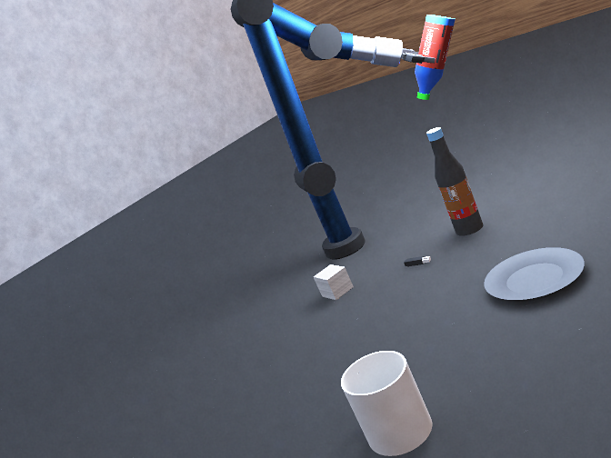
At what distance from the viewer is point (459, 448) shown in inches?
30.99

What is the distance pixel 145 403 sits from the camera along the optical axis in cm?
124.0

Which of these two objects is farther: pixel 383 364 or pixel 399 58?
pixel 399 58

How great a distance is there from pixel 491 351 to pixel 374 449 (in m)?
0.237

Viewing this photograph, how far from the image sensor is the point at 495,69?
8.797 feet

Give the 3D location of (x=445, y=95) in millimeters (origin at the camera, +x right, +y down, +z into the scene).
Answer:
(581, -551, 2613)

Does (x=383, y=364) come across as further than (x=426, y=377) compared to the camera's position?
No

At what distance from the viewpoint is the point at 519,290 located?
1049 millimetres

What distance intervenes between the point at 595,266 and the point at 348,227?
0.608m

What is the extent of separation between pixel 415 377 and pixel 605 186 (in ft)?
2.037

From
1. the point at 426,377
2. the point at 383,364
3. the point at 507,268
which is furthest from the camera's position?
the point at 507,268

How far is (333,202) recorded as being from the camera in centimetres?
147.5

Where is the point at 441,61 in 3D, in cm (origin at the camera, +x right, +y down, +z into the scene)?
(31.6, -39.0, 146.7)

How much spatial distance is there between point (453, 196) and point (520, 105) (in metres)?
0.892

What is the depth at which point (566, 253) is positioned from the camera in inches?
42.30

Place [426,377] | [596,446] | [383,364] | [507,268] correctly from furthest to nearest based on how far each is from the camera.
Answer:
[507,268]
[426,377]
[383,364]
[596,446]

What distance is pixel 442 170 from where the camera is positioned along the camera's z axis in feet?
4.233

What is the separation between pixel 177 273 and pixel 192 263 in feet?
0.176

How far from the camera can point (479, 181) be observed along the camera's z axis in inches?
62.30

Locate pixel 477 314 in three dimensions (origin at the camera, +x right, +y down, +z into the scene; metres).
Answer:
(0.284, 0.142, 1.041)

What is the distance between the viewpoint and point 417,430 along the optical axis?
81.7 cm

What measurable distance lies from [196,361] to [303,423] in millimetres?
416
